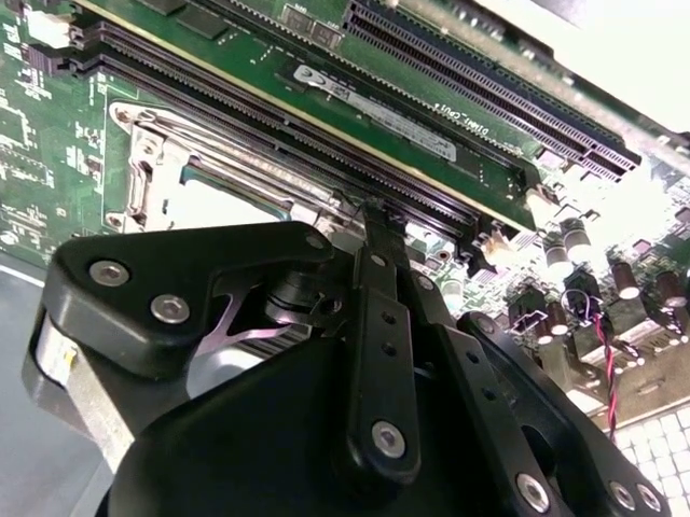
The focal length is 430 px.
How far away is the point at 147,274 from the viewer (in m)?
0.075

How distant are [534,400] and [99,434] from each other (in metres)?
0.089

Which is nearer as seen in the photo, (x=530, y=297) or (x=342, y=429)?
(x=342, y=429)

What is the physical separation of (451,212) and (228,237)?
0.262 feet

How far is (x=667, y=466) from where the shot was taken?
0.138m

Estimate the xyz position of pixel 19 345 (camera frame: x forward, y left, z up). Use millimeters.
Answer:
(200, 153, -42)

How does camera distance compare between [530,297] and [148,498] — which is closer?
[148,498]

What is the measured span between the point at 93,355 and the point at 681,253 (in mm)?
173

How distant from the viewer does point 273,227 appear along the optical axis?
11.0cm

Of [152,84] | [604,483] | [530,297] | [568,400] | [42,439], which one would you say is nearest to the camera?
[604,483]

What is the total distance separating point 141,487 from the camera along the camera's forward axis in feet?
0.163

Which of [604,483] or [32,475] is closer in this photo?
[604,483]

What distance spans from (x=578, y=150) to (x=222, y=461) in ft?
0.378

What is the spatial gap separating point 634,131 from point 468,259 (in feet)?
0.311

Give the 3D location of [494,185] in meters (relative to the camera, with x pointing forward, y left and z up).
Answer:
(0.116, -0.041, 0.019)

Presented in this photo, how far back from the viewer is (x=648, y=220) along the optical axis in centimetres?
13.8

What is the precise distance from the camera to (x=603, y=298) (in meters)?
0.163

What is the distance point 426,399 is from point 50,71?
0.133 m

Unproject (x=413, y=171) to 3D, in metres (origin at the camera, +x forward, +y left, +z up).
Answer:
(0.104, -0.017, 0.021)

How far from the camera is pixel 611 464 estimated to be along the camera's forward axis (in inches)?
3.25

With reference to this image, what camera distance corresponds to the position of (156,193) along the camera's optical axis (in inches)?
6.34

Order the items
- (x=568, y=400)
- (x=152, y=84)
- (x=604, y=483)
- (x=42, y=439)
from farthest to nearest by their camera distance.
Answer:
(x=42, y=439), (x=152, y=84), (x=568, y=400), (x=604, y=483)

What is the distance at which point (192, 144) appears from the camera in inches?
5.76
